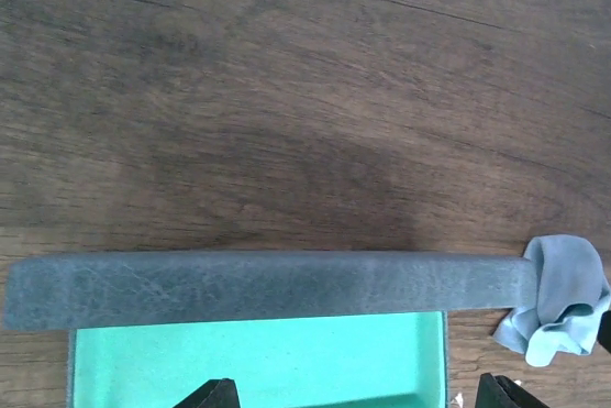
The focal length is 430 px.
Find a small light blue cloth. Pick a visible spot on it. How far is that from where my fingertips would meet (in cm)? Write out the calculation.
Where the fingertips would meet: pixel (358, 402), depth ≈ 9.5 cm
Small light blue cloth: pixel (575, 294), depth ≈ 23.1 cm
Forward = object depth - fingertip depth = 23.1 - 9.5 = 13.6 cm
Right of the fingertips ≈ 11.8 cm
Down from the fingertips ≈ -0.9 cm
Distance = √(forward² + right² + down²) = √(13.6² + 11.8² + (-0.9)²) = 18.0 cm
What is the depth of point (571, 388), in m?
0.257
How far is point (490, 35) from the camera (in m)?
0.254
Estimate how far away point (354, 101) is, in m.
0.223
